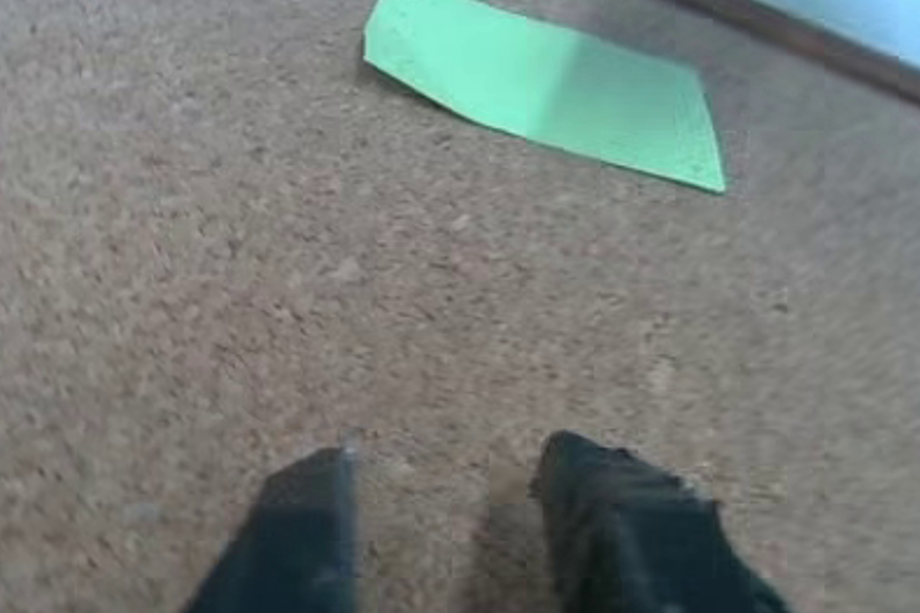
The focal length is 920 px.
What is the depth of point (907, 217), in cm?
18.8
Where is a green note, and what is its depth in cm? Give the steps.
Pixel: (529, 78)
Endpoints: (366, 26), (714, 136)
Size in pixels = √((714 − 366)² + (136 − 26)²) = 365 px
Real size ≈ 7.7 cm
Depth = focal length × real size / size in pixels = 920 × 7.7 / 365 = 19.4 cm
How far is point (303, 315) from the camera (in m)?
0.13
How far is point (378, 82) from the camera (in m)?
0.18
